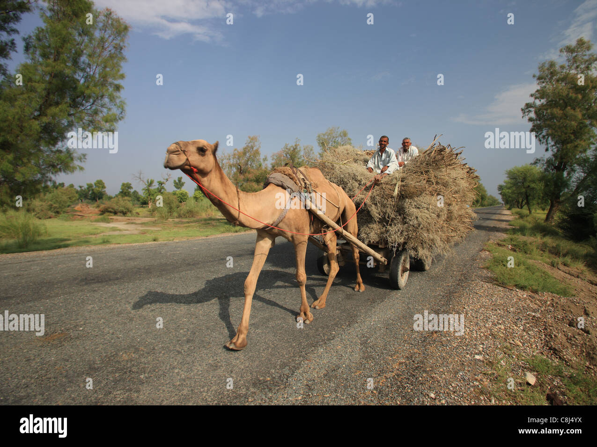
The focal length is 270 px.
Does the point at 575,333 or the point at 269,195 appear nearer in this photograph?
the point at 269,195

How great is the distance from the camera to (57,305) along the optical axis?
4.39 metres

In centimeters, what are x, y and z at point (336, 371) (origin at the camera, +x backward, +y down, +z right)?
(-288, 157, 41)

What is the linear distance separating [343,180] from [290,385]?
13.2ft

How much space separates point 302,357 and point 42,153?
427 inches

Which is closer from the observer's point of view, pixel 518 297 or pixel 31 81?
pixel 518 297

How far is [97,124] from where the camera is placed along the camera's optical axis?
33.6 feet

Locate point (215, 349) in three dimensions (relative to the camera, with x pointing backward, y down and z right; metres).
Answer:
(-3.28, 1.51, -1.00)

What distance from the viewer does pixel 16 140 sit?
8228 mm

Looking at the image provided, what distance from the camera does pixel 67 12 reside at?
9407 mm

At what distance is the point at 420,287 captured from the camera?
226 inches

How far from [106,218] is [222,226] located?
12106mm

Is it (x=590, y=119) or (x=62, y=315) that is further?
(x=590, y=119)

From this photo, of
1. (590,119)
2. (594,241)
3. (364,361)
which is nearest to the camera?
(364,361)

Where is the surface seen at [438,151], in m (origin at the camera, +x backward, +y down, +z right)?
(-5.27, -1.42, 2.74)

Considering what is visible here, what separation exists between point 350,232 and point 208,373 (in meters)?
3.21

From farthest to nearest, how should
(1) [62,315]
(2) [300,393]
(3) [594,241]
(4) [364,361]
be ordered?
(3) [594,241] > (1) [62,315] > (4) [364,361] > (2) [300,393]

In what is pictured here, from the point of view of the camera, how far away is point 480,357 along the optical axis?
324 centimetres

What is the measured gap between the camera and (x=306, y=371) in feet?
9.36

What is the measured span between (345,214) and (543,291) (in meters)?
4.76

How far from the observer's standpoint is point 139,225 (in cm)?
1966

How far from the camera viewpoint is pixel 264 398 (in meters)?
2.46

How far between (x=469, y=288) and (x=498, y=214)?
125ft
